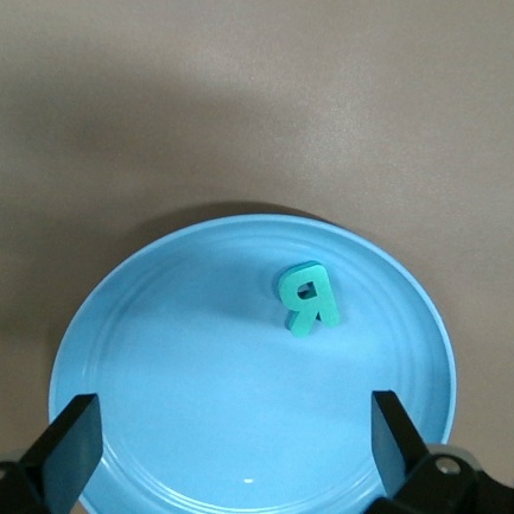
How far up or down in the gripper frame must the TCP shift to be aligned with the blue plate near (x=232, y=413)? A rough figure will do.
2 inches down
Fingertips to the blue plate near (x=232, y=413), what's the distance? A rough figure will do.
3 inches
